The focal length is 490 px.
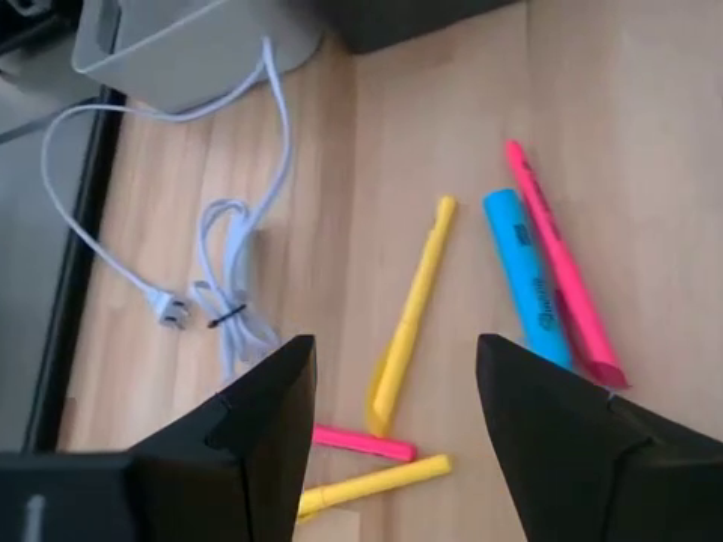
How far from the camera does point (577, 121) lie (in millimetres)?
258

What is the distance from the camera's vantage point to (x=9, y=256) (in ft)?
7.41

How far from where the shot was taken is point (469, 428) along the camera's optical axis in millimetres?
245

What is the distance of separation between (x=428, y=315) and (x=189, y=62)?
0.855 feet

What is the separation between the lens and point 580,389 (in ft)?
0.25

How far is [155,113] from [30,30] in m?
2.82

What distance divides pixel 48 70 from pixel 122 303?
2845 millimetres

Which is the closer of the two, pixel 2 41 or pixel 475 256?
pixel 475 256

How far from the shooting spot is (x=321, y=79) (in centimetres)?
35.9

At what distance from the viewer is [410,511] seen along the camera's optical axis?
0.813 feet

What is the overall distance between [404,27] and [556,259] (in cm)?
18.5

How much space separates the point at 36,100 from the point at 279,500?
124.60 inches

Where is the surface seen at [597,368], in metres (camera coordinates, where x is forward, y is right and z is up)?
(0.215, 0.104, -0.043)

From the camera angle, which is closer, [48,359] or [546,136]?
[546,136]

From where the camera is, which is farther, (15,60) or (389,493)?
(15,60)

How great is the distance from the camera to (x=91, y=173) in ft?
1.50

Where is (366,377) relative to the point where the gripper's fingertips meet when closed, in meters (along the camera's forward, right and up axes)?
(0.170, -0.006, -0.041)

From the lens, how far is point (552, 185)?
0.26m

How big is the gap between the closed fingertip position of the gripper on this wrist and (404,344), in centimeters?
15.7

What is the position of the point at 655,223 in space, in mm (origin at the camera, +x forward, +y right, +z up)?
(227, 137, 22)

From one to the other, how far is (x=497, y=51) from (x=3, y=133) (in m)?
3.21

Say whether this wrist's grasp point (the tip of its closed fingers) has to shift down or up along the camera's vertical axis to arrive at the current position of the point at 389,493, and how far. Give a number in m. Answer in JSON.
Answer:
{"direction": "down", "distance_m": 0.097}

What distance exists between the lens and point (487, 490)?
0.23 meters

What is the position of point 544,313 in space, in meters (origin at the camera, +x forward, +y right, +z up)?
(0.226, 0.085, -0.020)

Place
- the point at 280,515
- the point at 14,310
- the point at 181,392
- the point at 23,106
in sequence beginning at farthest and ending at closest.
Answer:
the point at 23,106, the point at 14,310, the point at 181,392, the point at 280,515

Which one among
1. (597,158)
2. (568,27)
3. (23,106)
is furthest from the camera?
(23,106)

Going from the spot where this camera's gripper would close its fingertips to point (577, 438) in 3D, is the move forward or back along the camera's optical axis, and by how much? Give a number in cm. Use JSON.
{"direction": "back", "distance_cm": 4.2}
